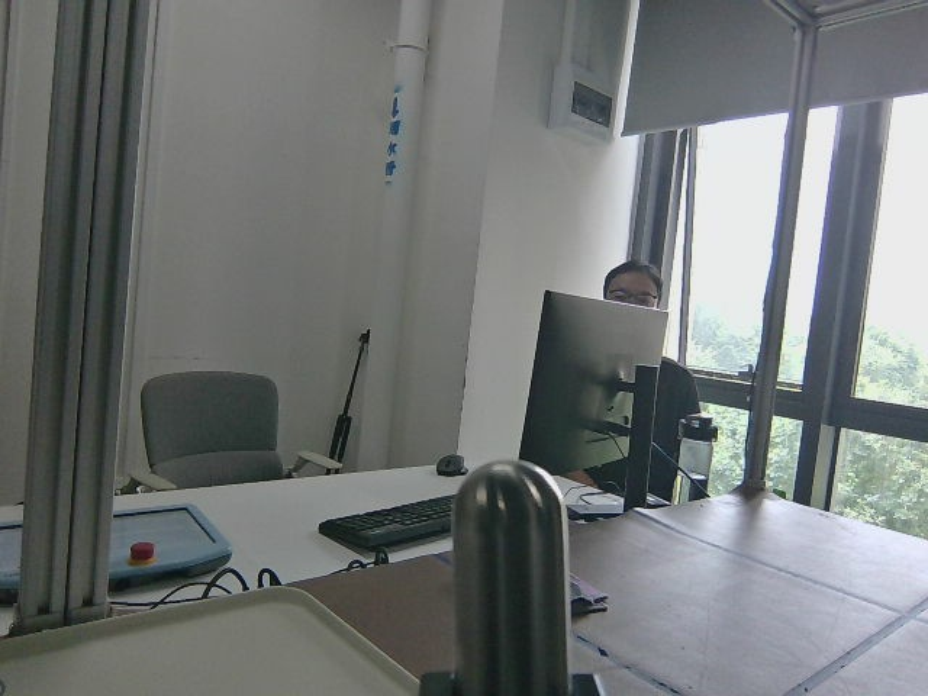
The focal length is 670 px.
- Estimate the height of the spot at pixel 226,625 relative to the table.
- It's 0 cm up.
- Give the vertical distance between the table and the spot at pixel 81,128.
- Its height is 41 cm.
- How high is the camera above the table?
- The camera is at 31 cm.
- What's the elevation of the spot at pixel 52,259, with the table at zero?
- It's 31 cm up.
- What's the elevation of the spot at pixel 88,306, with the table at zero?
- It's 28 cm up.
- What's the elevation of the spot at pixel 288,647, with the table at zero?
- Its height is 0 cm.
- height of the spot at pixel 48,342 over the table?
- Its height is 24 cm.
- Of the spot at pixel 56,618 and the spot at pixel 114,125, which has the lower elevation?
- It's the spot at pixel 56,618.
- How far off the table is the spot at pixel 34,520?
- Its height is 10 cm.
